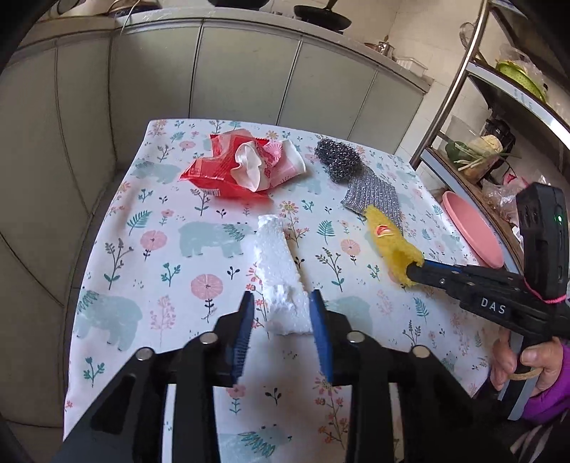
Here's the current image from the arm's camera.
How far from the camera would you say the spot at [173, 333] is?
About 11.7 cm.
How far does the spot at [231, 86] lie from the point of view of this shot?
Approximately 71.2 cm.
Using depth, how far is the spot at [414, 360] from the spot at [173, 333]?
Approximately 13.0 cm.
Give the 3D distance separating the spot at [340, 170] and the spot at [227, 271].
Roughly 19.3 cm.
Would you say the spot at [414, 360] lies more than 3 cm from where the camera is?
yes
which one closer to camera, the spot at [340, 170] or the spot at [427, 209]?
Going with the spot at [340, 170].
